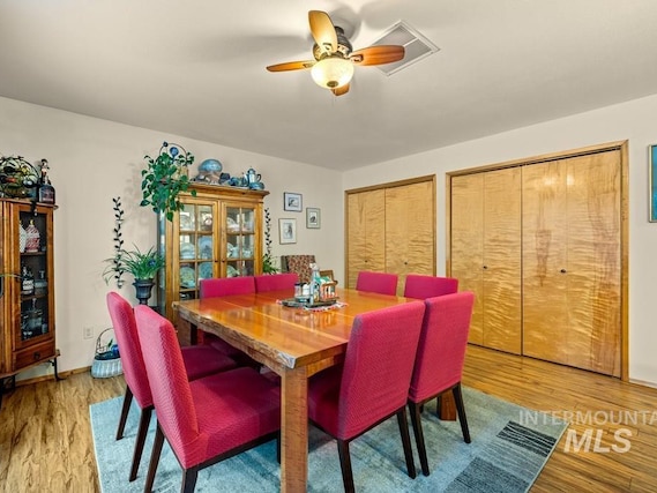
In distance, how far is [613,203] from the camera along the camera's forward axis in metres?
2.94

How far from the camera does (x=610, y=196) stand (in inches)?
117

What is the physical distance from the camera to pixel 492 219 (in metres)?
3.68

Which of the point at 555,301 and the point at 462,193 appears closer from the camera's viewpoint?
the point at 555,301

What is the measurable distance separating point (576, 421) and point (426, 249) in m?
2.34

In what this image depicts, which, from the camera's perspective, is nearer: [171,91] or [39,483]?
[39,483]

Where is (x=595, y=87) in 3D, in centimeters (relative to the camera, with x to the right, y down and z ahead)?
(203, -122, 254)

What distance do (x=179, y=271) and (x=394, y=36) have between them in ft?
8.77

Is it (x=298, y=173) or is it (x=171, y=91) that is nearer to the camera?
(x=171, y=91)

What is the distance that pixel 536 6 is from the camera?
1.67 meters

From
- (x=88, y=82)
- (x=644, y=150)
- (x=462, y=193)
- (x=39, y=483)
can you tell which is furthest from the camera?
(x=462, y=193)

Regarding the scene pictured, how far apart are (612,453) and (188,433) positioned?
2286mm

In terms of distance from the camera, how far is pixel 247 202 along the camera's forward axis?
3.64 metres

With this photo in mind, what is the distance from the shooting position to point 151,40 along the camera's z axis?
1.86m

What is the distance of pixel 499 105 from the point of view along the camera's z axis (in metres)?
2.86

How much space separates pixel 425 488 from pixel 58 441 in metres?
2.11

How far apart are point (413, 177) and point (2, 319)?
4.31 metres

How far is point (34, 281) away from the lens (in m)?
2.48

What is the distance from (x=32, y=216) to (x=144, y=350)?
2.05 m

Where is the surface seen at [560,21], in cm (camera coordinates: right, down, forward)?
(124, -121, 179)

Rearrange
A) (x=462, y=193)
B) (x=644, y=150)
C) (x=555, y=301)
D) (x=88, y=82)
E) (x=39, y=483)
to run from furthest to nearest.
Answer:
(x=462, y=193) > (x=555, y=301) > (x=644, y=150) > (x=88, y=82) > (x=39, y=483)

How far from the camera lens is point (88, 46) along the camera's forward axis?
1893 mm

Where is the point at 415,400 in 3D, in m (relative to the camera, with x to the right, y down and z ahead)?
(0.44, 0.79, 1.67)
